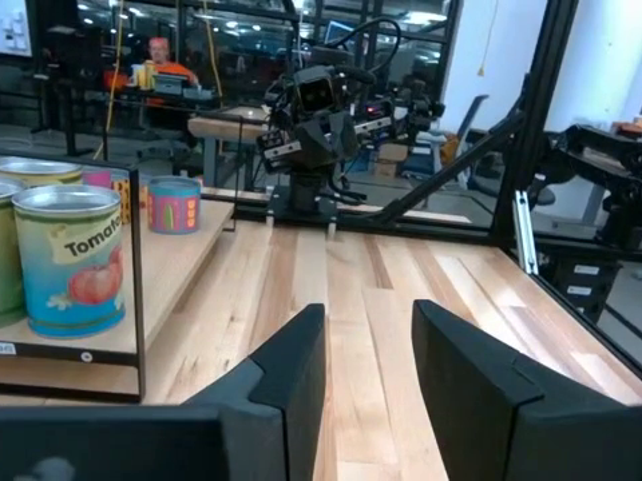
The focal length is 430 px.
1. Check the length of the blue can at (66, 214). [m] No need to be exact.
Roughly 0.11 meters.
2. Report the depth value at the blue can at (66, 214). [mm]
Roughly 284 millimeters.
